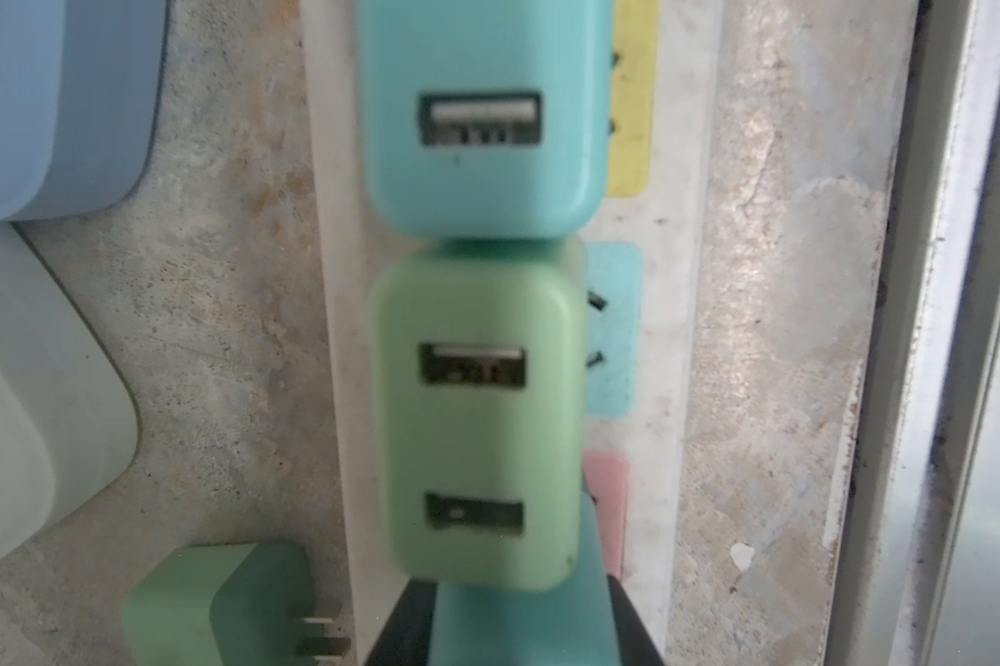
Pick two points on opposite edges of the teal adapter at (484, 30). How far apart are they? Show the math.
Physical size: about 2.5 cm
Endpoints: (357, 30), (610, 30)
Apparent size = 610 - 357 = 253 px
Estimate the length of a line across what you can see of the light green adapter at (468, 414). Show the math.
Physical size: about 2.5 cm
Endpoints: (375, 414), (584, 414)
Apparent size = 584 - 375 = 209 px
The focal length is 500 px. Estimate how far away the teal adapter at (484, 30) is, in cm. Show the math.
Distance from the camera = focal length * physical size / apparent size = 500 * 2.5 / 253 = 4.9 cm
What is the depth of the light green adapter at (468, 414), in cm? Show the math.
Distance from the camera = focal length * physical size / apparent size = 500 * 2.5 / 209 = 6.0 cm
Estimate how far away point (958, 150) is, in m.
0.110
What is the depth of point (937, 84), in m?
0.108
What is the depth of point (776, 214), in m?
0.119
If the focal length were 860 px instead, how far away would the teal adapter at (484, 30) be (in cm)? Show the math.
Distance from the camera = focal length * physical size / apparent size = 860 * 2.5 / 253 = 8.5 cm
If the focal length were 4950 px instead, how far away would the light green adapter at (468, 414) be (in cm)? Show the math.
Distance from the camera = focal length * physical size / apparent size = 4950 * 2.5 / 209 = 59.2 cm
